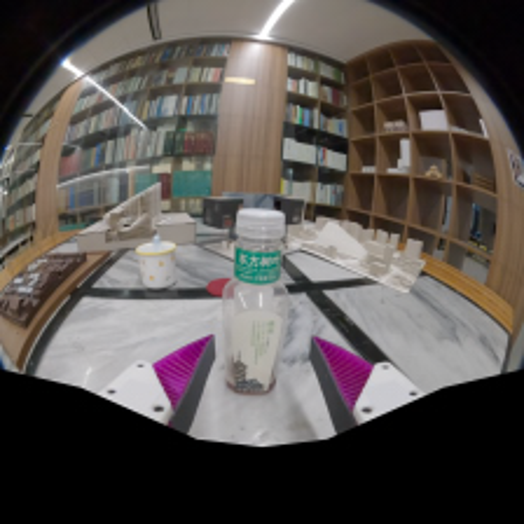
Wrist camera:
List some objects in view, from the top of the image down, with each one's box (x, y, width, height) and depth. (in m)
- book: [159, 173, 12, 28], 1.905 m
- white architectural model: [77, 182, 119, 68], 0.718 m
- clear plastic bottle: [222, 208, 68, 187], 0.166 m
- white architectural model: [288, 218, 138, 74], 0.657 m
- white lidded mug: [136, 236, 39, 54], 0.400 m
- red round coaster: [206, 278, 26, 19], 0.462 m

